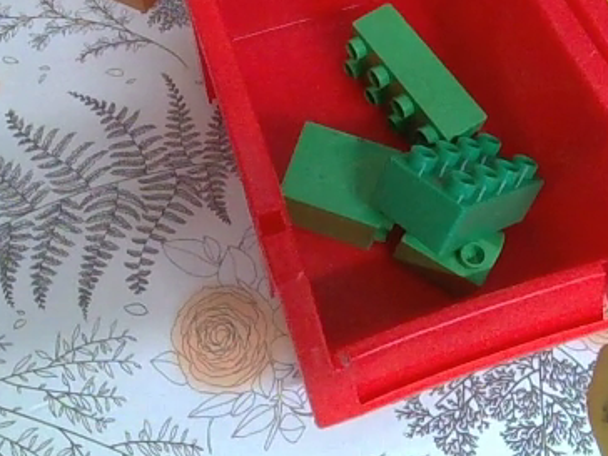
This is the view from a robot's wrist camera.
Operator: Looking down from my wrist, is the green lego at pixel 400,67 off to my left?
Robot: no
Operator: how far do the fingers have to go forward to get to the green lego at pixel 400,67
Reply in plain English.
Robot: Along the gripper's pointing direction, the green lego at pixel 400,67 lies ahead of the fingertips by 6.9 inches.
